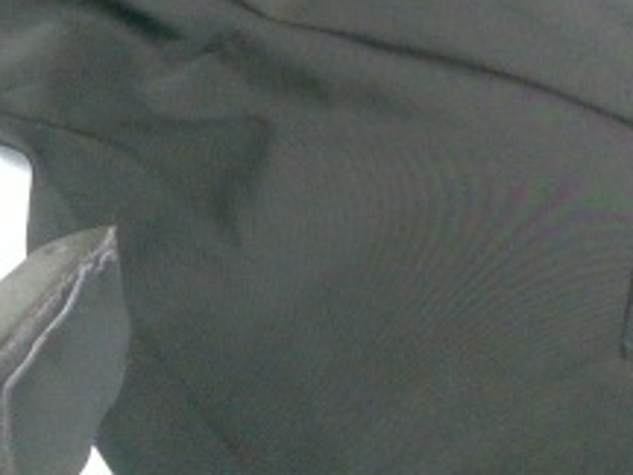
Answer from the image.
### Could you tell me how far apart the spot at column 16, row 124 and the spot at column 145, row 397 really are? A rough figure will do. Reply in plain English.
Somewhere around 7 cm.

### From this vantage point, how far off is the spot at column 569, row 356? A rough figure will do. Reply in plain English.
Maybe 14 cm.

### What's the spatial distance between the spot at column 19, row 209 and the spot at column 569, row 356? A rough figure will do. Reply in plain English.
Just about 13 cm.

### From where this photo was taken, how far away is the spot at column 60, row 197? A rough figure will do. Reply in plain English.
The spot at column 60, row 197 sits about 14 cm away.

### Between the spot at column 13, row 107 and the spot at column 171, row 271, what's the distance? A rough figure will do. Reply in plain English.
~5 cm

### does the spot at column 145, row 397 exceed 30 cm in distance from the camera
Return a boolean.
false

### Let me know the depth of the spot at column 19, row 209. A rough figure will do. Reply in plain English.
That's 13 cm.

### Taking 25 cm as the threshold, is the spot at column 171, row 271 beyond it from the camera? Return a boolean.
false

